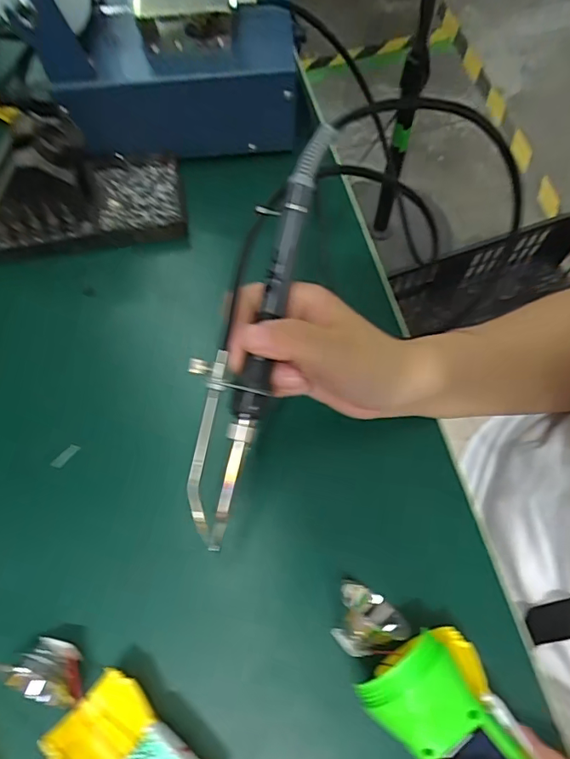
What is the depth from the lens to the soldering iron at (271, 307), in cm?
25.2
